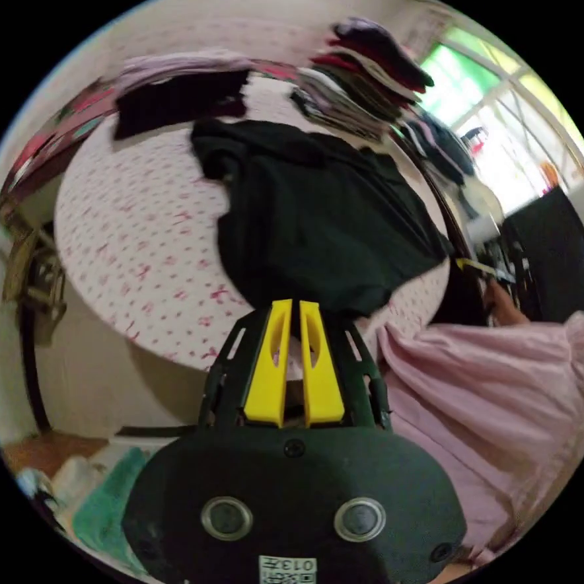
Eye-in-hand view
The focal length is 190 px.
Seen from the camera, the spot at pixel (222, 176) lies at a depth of 11.4 inches.
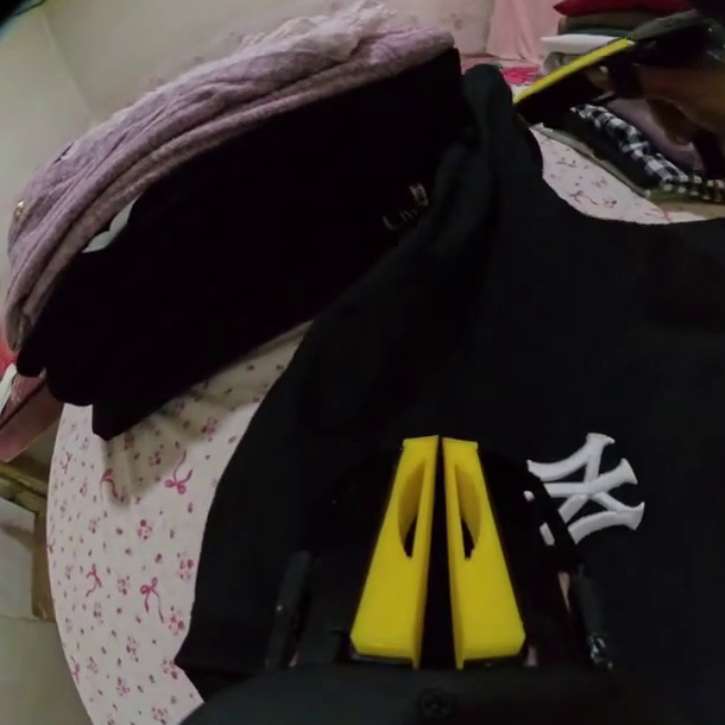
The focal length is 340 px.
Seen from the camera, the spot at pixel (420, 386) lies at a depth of 7.4 inches.
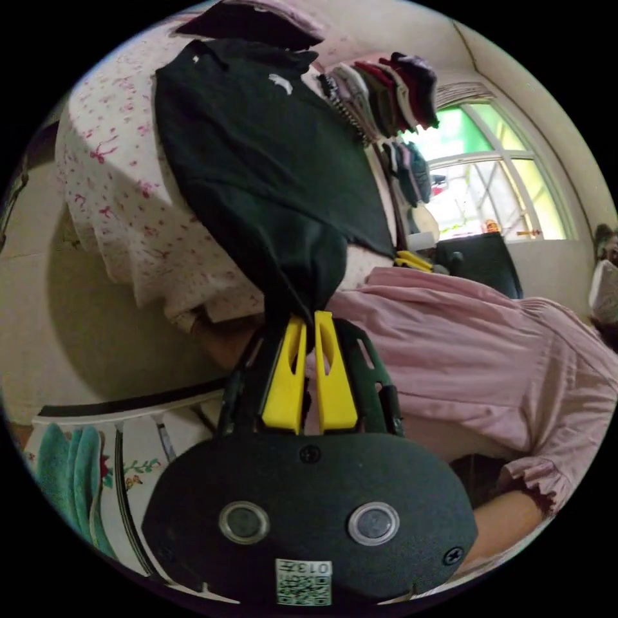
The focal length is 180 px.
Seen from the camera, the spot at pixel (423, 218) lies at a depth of 42.2 inches.
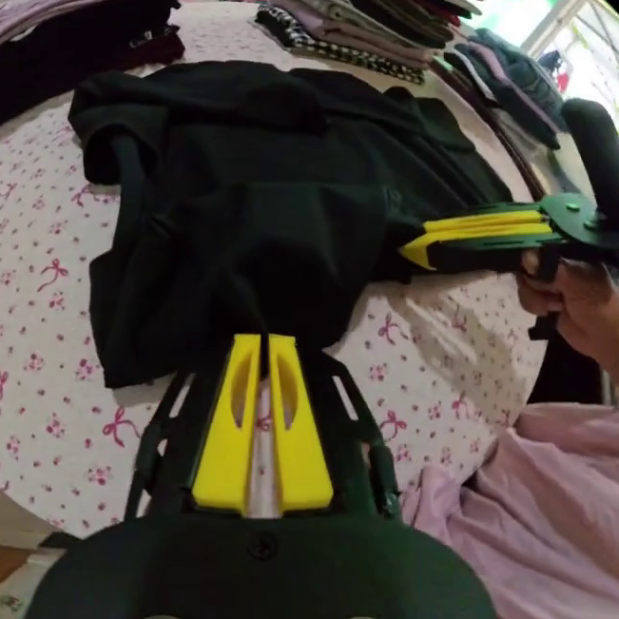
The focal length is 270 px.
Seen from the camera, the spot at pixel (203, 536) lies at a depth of 1.6 inches.
